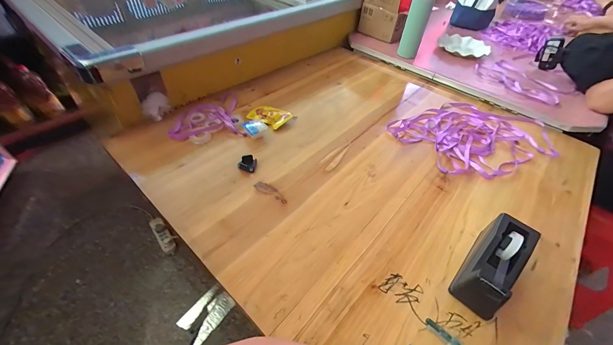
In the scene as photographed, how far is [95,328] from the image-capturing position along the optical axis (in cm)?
102.4

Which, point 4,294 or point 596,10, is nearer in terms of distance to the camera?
point 4,294

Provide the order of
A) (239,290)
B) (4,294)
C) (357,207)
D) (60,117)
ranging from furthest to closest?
(60,117) > (4,294) > (357,207) > (239,290)

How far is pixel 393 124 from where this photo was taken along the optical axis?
68.9 centimetres

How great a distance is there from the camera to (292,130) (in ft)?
2.21

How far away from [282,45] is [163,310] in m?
1.09

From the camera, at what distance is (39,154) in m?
1.82

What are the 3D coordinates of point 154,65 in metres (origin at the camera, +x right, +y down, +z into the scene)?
(-0.350, -0.246, 0.617)

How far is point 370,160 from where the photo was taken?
0.60 m

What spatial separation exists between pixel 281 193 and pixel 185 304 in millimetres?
854

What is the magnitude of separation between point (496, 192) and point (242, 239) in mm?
515

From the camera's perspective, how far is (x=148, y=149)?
24.63 inches

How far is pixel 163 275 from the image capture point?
114.0 centimetres

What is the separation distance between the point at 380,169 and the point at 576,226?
0.38 meters

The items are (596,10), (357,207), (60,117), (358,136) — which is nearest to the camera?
(357,207)

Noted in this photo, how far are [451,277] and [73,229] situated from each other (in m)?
1.64

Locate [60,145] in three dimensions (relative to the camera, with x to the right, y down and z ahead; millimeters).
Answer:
(-1733, -188, 1894)

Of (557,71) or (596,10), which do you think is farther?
(596,10)

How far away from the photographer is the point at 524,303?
39.9 cm

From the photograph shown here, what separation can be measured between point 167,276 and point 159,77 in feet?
2.86

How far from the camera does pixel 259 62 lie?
82.2cm

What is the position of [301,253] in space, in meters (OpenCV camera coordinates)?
(-0.007, 0.130, 0.433)
